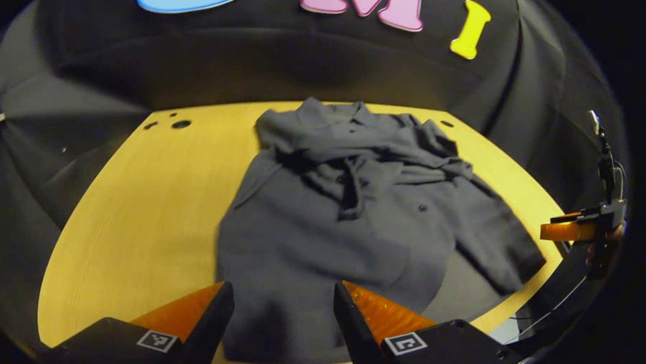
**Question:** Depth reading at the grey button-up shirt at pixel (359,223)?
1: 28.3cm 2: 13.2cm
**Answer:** 1

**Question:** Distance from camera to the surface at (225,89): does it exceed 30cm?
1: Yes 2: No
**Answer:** 1

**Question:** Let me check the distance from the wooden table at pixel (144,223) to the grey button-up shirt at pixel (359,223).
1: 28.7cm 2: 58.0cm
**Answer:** 1

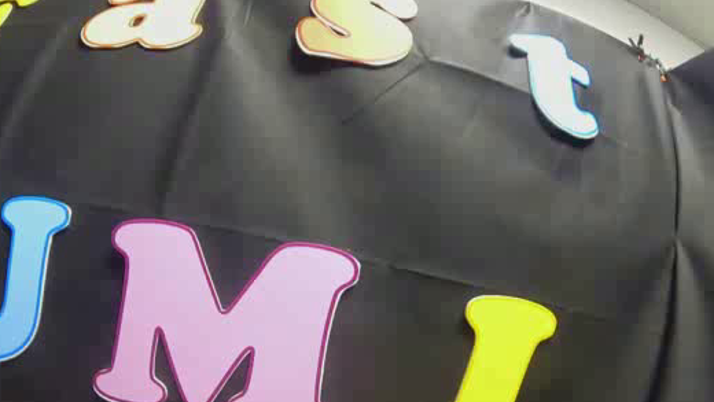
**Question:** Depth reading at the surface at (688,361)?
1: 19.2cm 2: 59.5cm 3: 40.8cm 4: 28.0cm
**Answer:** 2

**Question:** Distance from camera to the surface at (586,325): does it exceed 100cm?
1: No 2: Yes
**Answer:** 1

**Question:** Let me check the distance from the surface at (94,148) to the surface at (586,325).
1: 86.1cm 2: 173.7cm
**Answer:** 1

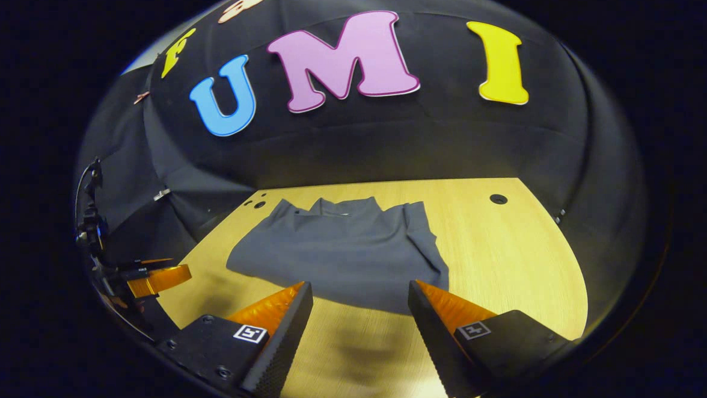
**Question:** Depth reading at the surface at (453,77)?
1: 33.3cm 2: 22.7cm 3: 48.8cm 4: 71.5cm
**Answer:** 1

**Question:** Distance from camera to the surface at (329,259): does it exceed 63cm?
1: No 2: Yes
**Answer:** 1

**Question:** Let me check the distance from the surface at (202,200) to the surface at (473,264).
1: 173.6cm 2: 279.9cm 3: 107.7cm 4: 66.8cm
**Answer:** 3

